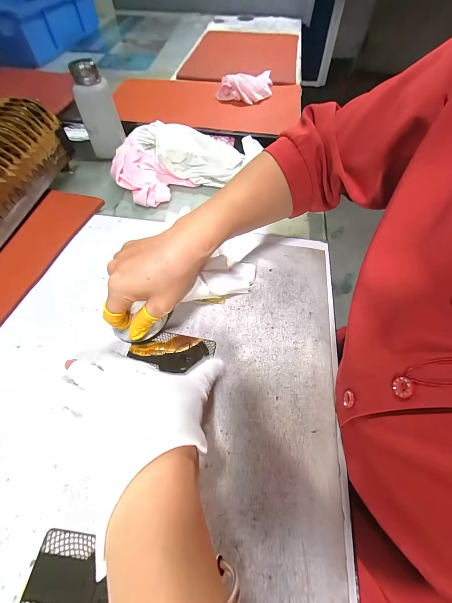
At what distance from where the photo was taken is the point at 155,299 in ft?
0.72

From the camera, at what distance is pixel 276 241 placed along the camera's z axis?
347 millimetres

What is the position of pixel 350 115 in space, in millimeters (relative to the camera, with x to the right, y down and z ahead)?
(113, -168, 228)

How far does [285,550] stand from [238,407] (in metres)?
0.10

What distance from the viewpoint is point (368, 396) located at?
171 millimetres

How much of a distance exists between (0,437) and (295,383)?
0.861 ft

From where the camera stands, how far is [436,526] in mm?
121

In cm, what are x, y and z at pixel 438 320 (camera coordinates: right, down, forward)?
(12.8, 1.1, 15.2)

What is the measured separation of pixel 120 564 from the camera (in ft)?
0.34

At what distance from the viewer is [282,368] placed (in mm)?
250

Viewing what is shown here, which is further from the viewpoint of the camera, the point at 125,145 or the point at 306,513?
the point at 125,145

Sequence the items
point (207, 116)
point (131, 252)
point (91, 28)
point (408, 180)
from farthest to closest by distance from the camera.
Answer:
point (91, 28) → point (207, 116) → point (131, 252) → point (408, 180)

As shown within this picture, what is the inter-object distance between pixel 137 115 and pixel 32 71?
0.830 ft

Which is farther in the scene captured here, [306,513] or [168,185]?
[168,185]

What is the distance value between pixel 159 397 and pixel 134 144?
0.45 meters

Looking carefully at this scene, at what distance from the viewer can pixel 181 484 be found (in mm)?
121

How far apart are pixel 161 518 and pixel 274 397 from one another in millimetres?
145

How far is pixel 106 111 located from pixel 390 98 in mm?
430

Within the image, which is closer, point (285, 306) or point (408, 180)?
point (408, 180)

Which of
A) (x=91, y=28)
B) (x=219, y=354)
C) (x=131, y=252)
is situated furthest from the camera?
(x=91, y=28)

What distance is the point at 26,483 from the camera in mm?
199

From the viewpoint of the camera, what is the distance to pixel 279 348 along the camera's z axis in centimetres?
26.2

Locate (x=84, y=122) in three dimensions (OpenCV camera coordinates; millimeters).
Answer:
(-236, -299, 421)
